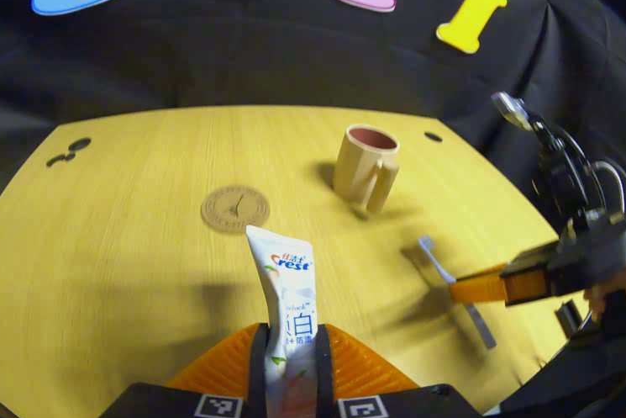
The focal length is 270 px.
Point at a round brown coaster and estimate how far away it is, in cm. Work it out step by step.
Pixel: (234, 208)
Edges: (201, 209), (270, 209)
Size in the image = 270 - 201 = 69 px
True size ~ 9.1 cm
Distance from the camera = focal length * true size / size in the image = 270 * 9.1 / 69 = 35.6 cm
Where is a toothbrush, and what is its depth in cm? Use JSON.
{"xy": [479, 321], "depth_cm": 24.1}
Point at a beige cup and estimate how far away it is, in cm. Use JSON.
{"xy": [365, 165], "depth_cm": 34.0}
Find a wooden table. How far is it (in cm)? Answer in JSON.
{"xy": [111, 273], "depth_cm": 23.8}
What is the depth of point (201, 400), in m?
0.06
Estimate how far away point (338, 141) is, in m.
0.52
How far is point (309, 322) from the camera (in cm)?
12.7
